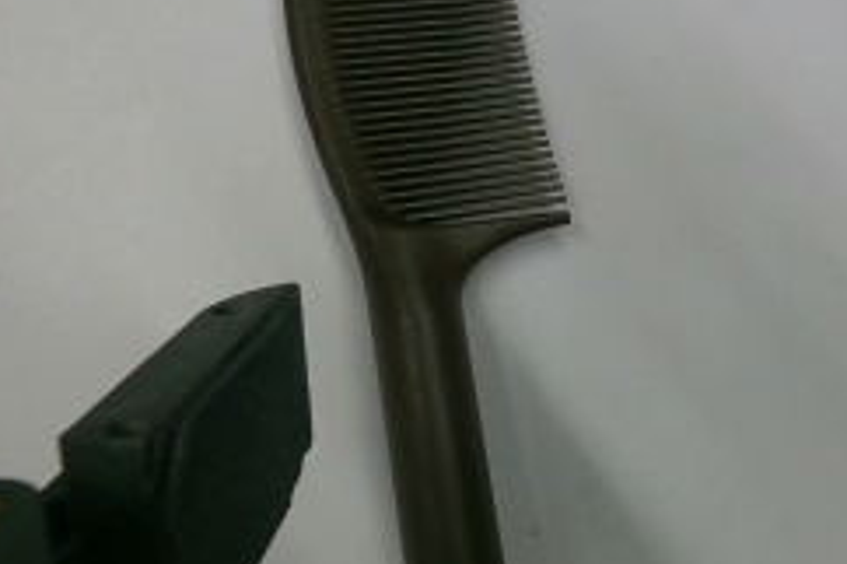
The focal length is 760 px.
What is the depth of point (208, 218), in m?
0.165
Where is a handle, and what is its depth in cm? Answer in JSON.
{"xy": [435, 446], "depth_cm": 15.2}
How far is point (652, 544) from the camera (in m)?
0.160
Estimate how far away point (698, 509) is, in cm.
16.2
